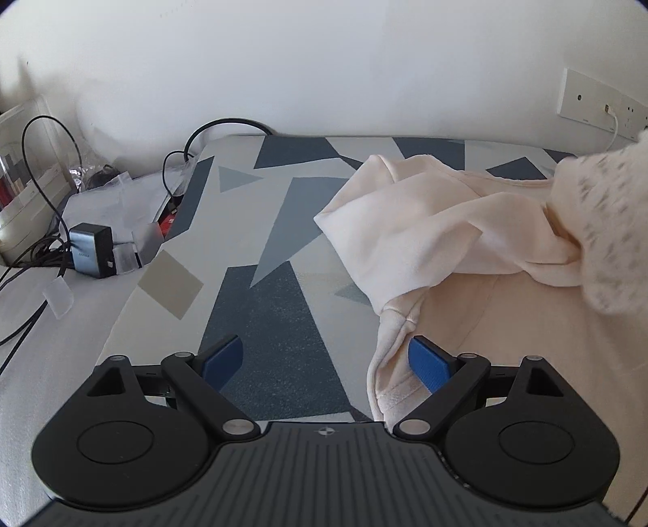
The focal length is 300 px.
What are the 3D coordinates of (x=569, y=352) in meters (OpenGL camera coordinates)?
(0.172, -0.060, -0.154)

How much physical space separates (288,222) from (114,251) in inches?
7.86

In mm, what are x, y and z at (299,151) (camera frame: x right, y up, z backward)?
(-34, 152, -376)

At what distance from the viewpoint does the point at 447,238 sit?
15.8cm

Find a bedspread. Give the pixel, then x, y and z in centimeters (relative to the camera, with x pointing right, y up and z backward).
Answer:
(267, 251), at (-5.0, 1.4, -25.9)

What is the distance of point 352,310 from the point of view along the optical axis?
0.20 meters

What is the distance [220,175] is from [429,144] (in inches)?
11.07

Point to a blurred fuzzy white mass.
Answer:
[608,230]

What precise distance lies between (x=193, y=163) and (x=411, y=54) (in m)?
0.34

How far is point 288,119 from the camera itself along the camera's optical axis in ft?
1.28

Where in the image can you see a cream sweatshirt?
(438,226)

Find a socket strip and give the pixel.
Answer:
(600, 101)

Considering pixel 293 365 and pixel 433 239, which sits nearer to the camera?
pixel 433 239

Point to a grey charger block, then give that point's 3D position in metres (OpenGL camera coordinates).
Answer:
[91, 249], at (-0.262, 0.021, -0.262)

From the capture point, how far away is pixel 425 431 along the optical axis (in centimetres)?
5.9

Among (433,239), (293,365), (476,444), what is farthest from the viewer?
(293,365)

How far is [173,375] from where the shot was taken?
7.9 centimetres

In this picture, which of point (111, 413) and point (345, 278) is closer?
point (111, 413)

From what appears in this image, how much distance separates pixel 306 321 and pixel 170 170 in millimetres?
335

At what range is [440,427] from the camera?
60mm

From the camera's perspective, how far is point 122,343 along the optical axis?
0.19 m

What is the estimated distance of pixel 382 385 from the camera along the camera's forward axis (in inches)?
5.76
